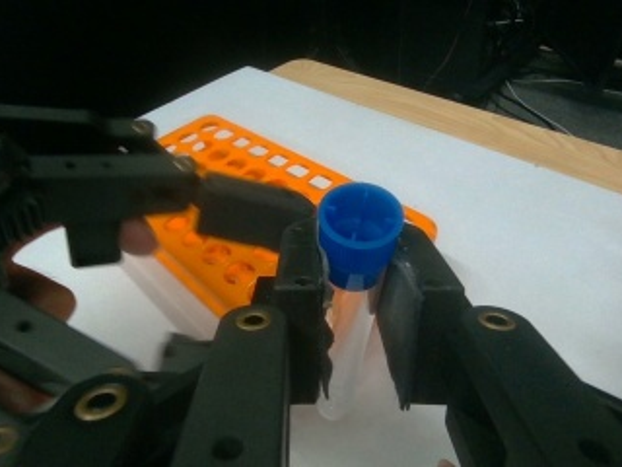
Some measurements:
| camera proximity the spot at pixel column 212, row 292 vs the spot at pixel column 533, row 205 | The spot at pixel column 212, row 292. |
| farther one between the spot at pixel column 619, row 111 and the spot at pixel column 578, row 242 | The spot at pixel column 619, row 111. |
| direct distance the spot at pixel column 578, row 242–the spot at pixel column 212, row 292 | 0.25 meters. |
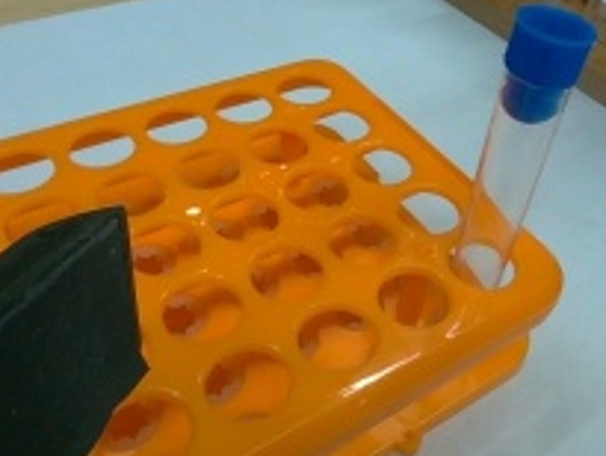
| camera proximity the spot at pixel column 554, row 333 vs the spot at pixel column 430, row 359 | The spot at pixel column 430, row 359. |
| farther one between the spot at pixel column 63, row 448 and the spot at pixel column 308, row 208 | The spot at pixel column 308, row 208. |
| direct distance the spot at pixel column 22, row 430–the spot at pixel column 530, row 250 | 0.13 meters. |
